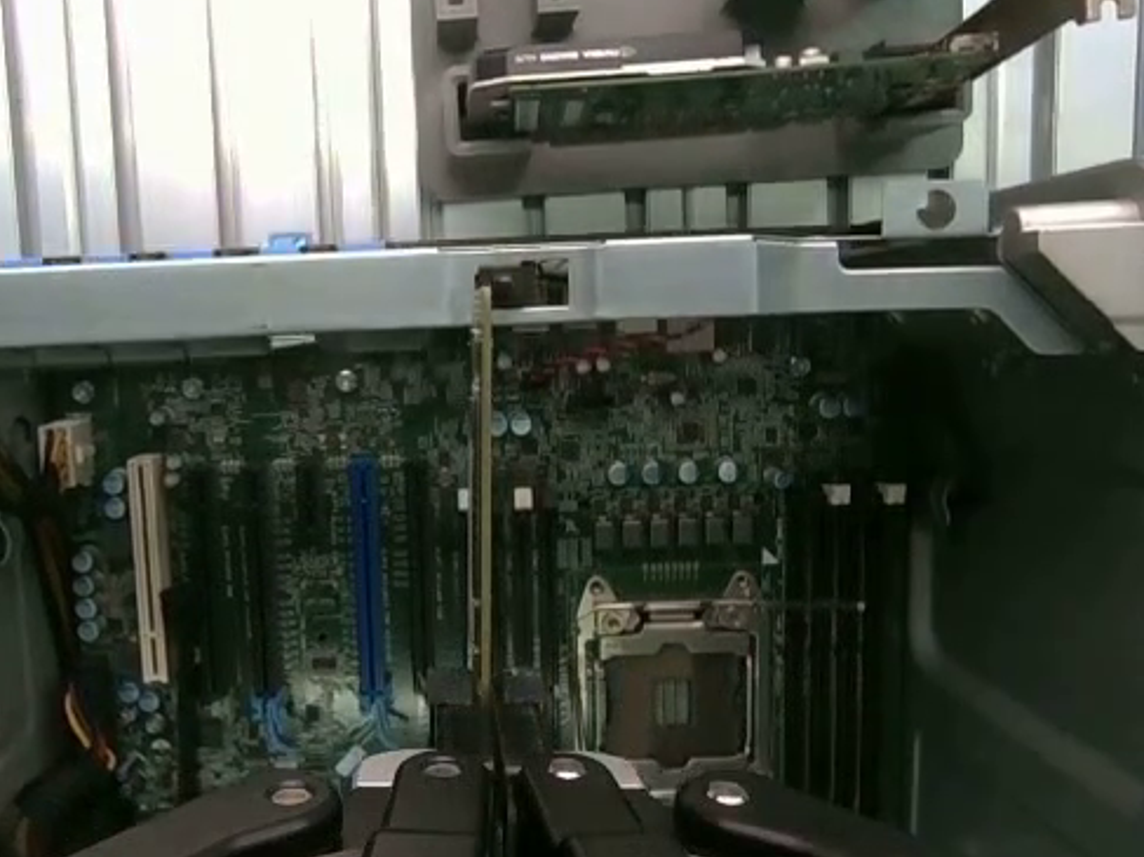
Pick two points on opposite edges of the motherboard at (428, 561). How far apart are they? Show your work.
Actual size ≈ 27.7 cm
Edges: (73, 588), (792, 534)
Size in the image = sqrt((792 - 73)^2 + (588 - 534)^2) = 721 px
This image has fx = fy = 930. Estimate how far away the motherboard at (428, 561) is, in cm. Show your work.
Distance = focal length * actual size / size in the image = 930 * 27.7 / 721 = 35.7 cm
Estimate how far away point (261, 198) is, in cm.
35.7
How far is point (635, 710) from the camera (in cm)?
36.1
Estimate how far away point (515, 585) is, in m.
0.356
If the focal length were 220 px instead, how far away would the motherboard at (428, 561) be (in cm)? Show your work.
Distance = focal length * actual size / size in the image = 220 * 27.7 / 721 = 8.5 cm
